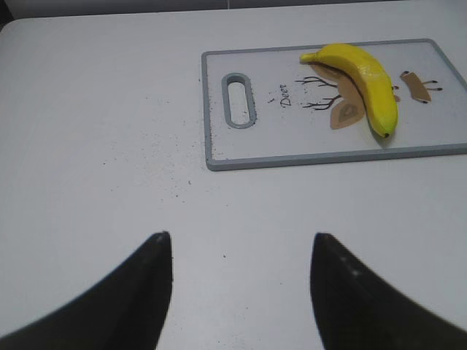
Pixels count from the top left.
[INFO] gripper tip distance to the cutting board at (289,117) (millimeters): 369
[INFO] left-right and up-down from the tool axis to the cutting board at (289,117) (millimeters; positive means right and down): [67, 33]
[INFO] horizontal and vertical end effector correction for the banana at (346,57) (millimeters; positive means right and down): [146, -38]
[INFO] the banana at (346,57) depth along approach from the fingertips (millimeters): 408
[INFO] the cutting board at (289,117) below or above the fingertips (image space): above
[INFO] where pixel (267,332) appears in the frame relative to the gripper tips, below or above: below
